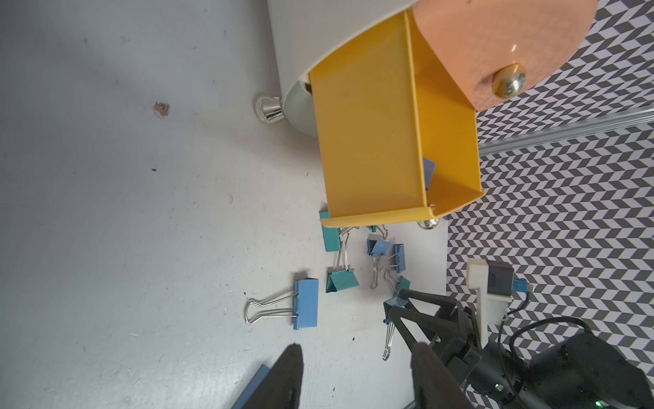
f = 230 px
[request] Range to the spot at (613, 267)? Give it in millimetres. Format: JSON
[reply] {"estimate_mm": 608}
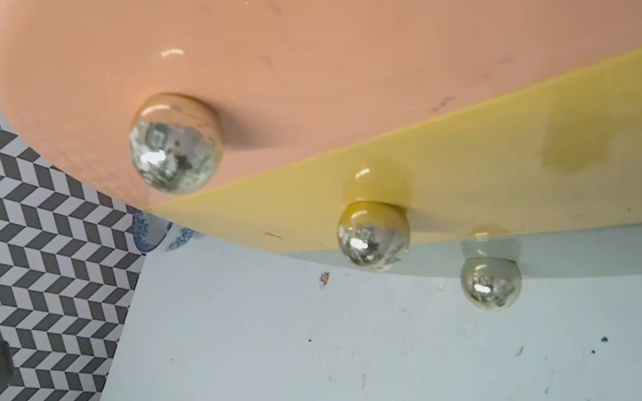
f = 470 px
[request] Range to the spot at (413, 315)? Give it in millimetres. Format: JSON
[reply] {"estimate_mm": 292}
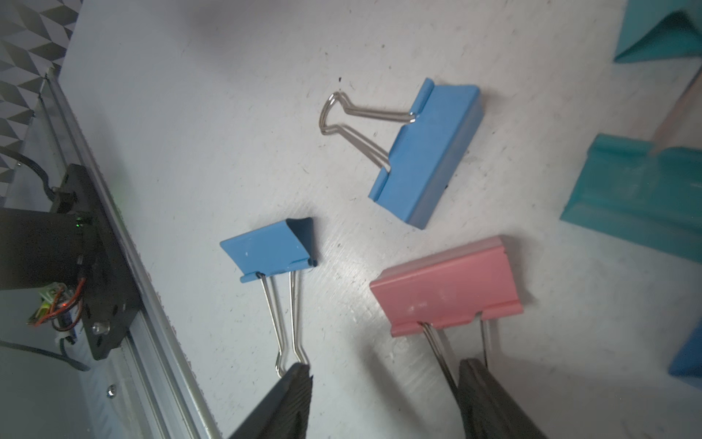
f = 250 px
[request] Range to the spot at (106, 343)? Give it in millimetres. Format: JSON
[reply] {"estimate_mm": 194}
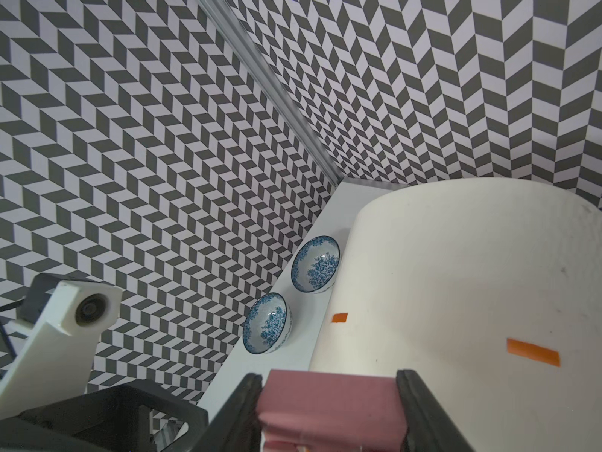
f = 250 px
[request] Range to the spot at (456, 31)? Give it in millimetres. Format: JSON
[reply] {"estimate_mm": 278}
